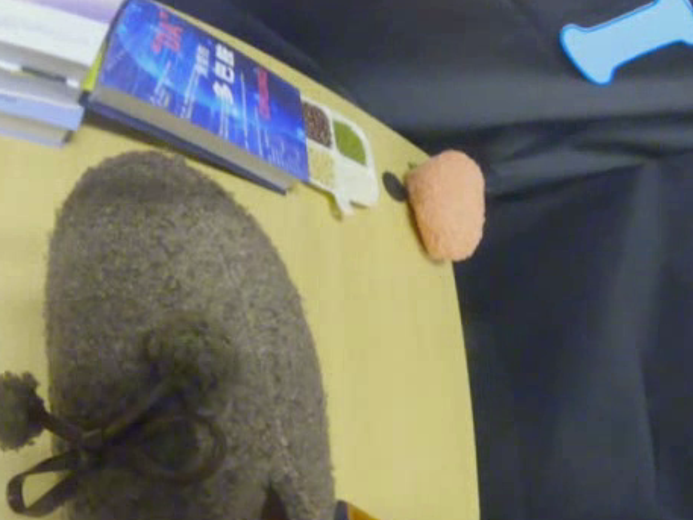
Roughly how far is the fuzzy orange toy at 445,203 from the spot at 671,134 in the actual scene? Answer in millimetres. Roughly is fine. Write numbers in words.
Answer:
seven hundred forty-nine millimetres
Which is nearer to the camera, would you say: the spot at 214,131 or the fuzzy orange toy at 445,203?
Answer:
the spot at 214,131
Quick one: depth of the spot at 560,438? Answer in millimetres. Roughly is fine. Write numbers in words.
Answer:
nine hundred eighty millimetres
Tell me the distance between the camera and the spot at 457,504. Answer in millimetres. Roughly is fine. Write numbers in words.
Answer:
five hundred thirty-four millimetres
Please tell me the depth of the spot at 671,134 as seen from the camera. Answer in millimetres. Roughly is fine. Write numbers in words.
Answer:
nine hundred eighty-seven millimetres
